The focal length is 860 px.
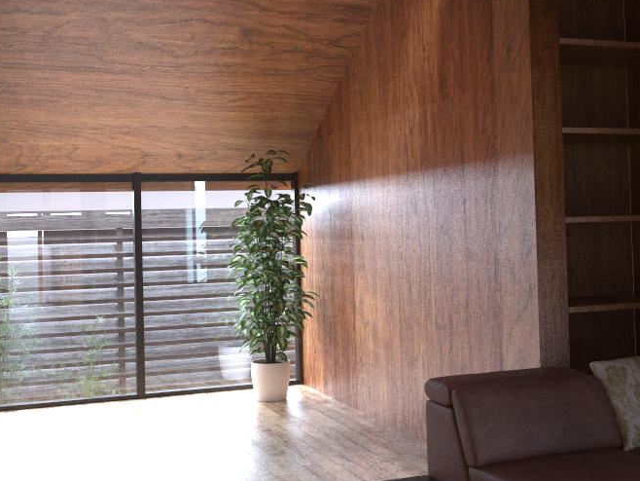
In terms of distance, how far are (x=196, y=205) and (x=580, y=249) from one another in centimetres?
292

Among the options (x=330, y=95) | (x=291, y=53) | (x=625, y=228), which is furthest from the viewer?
(x=330, y=95)

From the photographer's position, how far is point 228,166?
6.12m

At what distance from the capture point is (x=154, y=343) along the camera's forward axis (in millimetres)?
6039

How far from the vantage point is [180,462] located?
14.1ft

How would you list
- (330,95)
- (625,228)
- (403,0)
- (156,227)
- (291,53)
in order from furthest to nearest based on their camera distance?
(156,227)
(330,95)
(291,53)
(403,0)
(625,228)

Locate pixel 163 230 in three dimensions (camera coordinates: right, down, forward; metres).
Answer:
(-1.10, -0.07, 6.06)

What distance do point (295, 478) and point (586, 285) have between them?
5.44 feet

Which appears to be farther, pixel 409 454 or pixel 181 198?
pixel 181 198

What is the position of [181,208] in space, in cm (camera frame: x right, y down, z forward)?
(-98, -22, 610)

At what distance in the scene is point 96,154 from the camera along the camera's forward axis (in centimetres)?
569

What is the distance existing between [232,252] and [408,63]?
221cm

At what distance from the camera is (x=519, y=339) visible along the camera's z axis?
3.72 metres

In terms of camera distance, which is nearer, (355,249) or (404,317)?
(404,317)

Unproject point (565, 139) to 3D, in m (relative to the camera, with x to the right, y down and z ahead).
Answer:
(1.12, -0.46, 3.93)

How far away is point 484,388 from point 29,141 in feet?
11.6

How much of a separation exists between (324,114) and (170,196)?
4.06ft

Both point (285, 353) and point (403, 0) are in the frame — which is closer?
point (403, 0)

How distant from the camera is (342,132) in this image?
5529mm

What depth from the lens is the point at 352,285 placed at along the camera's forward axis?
17.9 ft

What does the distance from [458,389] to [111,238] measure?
346 cm

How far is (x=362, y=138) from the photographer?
5238 mm

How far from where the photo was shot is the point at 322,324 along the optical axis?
19.6 feet
